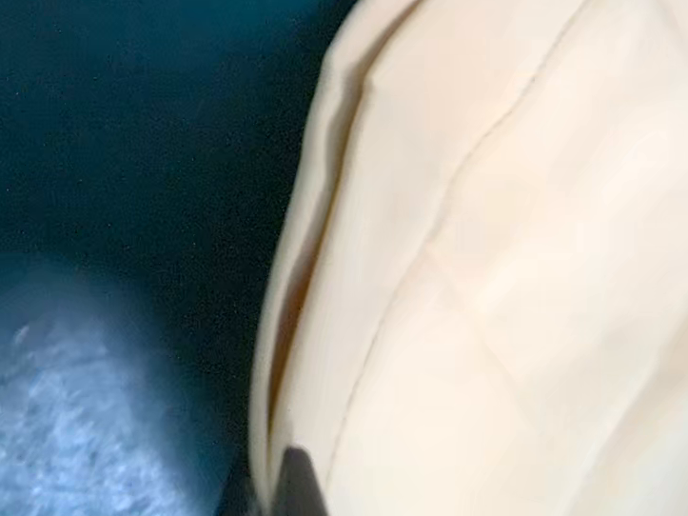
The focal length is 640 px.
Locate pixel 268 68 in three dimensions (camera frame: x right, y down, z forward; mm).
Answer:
(-15, -36, 123)

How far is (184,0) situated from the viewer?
0.359 feet

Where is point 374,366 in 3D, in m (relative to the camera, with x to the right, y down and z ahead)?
(0.006, 0.021, 0.150)

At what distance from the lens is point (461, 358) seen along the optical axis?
164 mm

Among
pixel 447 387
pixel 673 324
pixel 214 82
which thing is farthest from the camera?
pixel 673 324

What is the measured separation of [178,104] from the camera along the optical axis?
0.377 ft

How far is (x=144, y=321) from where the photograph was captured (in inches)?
4.93

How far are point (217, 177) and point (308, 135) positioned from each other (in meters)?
0.020

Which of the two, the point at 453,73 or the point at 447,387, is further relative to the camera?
the point at 447,387

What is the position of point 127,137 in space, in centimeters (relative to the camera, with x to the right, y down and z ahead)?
(-4.0, -2.1, 11.2)

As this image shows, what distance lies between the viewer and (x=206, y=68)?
0.116 m

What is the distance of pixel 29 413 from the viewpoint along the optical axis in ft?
0.387

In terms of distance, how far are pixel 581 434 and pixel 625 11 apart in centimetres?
10.8

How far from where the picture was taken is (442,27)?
0.442ft

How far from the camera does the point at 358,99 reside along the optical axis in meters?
0.131

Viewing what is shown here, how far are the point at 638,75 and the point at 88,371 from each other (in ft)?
0.480

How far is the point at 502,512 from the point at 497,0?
0.125 meters

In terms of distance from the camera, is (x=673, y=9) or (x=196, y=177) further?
(x=673, y=9)

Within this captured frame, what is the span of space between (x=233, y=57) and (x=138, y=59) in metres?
0.019

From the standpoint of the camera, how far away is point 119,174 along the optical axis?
0.371 feet

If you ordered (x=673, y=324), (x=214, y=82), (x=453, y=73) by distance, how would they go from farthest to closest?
(x=673, y=324)
(x=453, y=73)
(x=214, y=82)

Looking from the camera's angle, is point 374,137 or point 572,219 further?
point 572,219

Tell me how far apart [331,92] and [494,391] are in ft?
0.280
